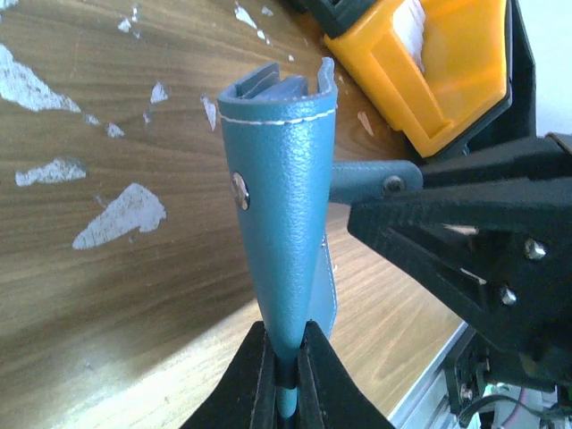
Operator: How far apart, point to point, are the surface at column 171, row 413 and the surface at column 93, row 158?
Robot: 9.8cm
Operator: How far apart, point to point, are the surface at column 446, row 204 and the surface at column 478, row 401?
Robot: 32.2cm
Operator: How far apart, point to point, are the surface at column 349, row 83 and the surface at column 84, row 233?
Robot: 19.6cm
Operator: What's the range from the camera to the surface at column 446, row 204?
Robot: 12.0cm
Operator: What's the depth of the surface at column 171, row 413 in this frame?
Robot: 13.2cm
